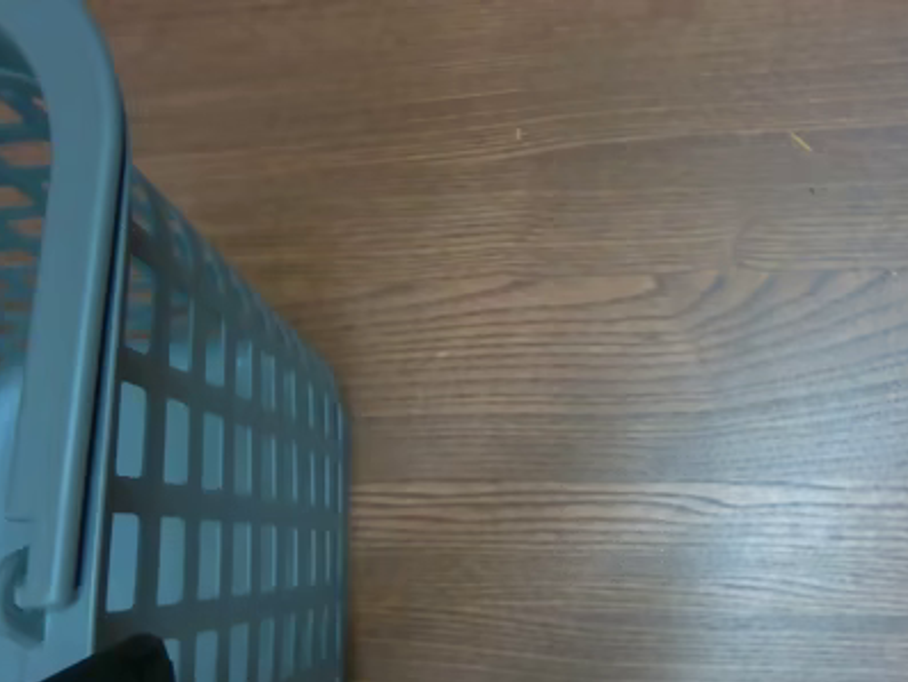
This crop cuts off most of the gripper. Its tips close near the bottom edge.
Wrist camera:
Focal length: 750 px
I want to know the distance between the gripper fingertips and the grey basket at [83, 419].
4.8 in
